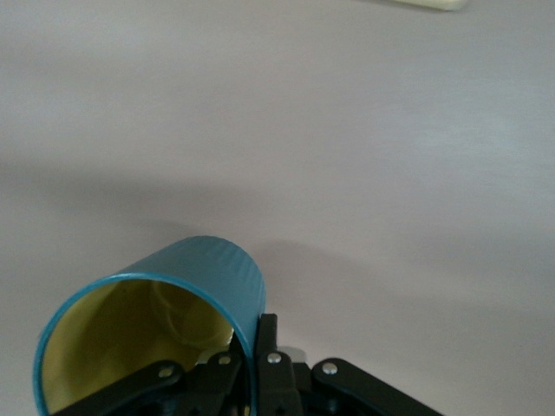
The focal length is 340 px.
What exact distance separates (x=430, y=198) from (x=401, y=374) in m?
0.158

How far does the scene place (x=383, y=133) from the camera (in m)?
0.268

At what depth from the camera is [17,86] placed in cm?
28.8

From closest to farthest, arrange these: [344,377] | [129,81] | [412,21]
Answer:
[344,377] → [412,21] → [129,81]

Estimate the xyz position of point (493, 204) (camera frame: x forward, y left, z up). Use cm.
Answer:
(26.8, -17.3, 0.4)

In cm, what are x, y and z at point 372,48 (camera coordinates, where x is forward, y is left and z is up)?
(26.0, -7.2, 12.6)

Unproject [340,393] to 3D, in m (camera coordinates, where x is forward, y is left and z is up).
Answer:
(0.099, -0.018, -0.055)

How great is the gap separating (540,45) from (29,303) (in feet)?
1.588

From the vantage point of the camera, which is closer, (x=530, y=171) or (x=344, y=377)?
(x=344, y=377)

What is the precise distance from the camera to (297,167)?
0.912 ft

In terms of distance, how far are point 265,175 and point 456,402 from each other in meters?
0.261

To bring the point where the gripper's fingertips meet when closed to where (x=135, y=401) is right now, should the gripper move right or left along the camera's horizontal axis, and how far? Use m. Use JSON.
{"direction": "left", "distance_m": 0.031}

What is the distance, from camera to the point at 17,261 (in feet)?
1.008

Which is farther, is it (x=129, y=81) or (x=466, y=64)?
(x=129, y=81)

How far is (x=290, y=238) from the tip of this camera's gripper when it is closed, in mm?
129

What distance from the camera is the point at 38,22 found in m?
0.279

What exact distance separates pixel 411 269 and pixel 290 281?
0.338 ft

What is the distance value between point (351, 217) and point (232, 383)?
7.73 inches

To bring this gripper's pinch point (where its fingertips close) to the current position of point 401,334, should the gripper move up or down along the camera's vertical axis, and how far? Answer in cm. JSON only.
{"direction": "down", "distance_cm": 4.9}

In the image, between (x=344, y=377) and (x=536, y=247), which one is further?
(x=536, y=247)

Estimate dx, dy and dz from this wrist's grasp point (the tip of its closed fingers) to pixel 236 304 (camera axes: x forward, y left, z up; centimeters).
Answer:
(-2.6, 0.7, 2.1)

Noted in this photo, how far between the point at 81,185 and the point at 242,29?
191 mm

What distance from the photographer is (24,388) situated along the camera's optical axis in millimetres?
323

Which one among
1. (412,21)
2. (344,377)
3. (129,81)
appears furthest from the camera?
(129,81)

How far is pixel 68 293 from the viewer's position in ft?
1.007

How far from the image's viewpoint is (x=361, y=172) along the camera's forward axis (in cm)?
27.4

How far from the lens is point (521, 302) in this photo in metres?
0.277
